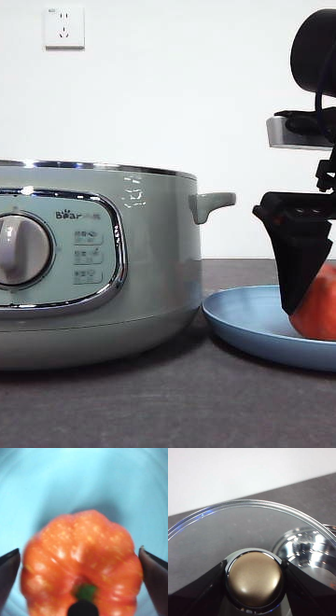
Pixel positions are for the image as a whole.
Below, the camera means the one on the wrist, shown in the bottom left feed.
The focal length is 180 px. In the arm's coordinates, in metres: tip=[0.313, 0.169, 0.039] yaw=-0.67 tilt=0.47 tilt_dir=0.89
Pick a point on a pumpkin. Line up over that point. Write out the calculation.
Pumpkin: pixel (83, 542)
Spot straight below the gripper: (79, 553)
Gap right in the picture: about 0.002 m
Gap up in the picture: about 0.009 m
Picture right, in the arm's axes = (cos(yaw), sin(yaw)) = (cos(-0.67), sin(-0.67)) = (0.784, -0.621)
Picture up, in the arm's axes = (-sin(yaw), cos(yaw)) = (0.621, 0.784)
Move = gap right * picture right + gap up * picture up = 0.002 * (0.784, -0.621) + 0.009 * (0.621, 0.784) = (0.007, 0.006) m
New position = tip + move = (0.313, 0.169) + (0.007, 0.006) = (0.320, 0.175) m
Length of the move = sqrt(0.007^2 + 0.006^2) = 0.009 m
Lined up before the move (within 0.02 m)? 0.009 < 0.02, so yes
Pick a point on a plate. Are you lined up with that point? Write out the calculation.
Plate: pixel (68, 469)
Spot straight below the gripper: (79, 553)
Gap right in the picture: about -0.011 m
Gap up in the picture: about 0.072 m
Picture right, in the arm's axes = (cos(yaw), sin(yaw)) = (cos(-0.67), sin(-0.67)) = (0.784, -0.621)
Picture up, in the arm's axes = (-sin(yaw), cos(yaw)) = (0.621, 0.784)
Move = gap right * picture right + gap up * picture up = -0.011 * (0.784, -0.621) + 0.072 * (0.621, 0.784) = (0.036, 0.063) m
New position = tip + move = (0.313, 0.169) + (0.036, 0.063) = (0.349, 0.232) m
Length of the move = sqrt(0.036^2 + 0.063^2) = 0.073 m
Lined up (within 0.02 m)? 0.073 >= 0.02, so no
